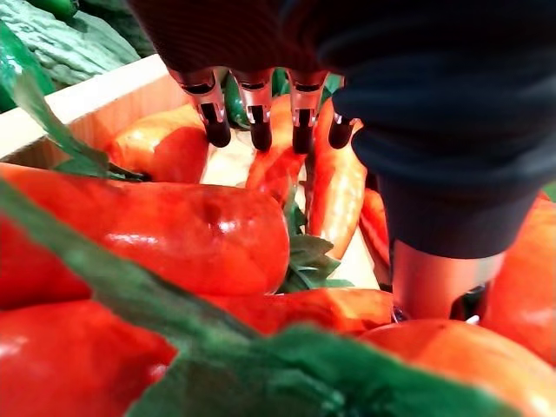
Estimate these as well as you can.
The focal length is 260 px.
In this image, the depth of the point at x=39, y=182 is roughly 0.070 metres.
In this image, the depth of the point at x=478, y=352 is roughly 0.065 metres.
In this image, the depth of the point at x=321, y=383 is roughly 0.063 metres.
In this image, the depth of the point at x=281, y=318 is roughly 0.089 metres.
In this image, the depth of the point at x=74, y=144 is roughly 0.101 metres.
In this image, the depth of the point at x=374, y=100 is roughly 0.056 metres.
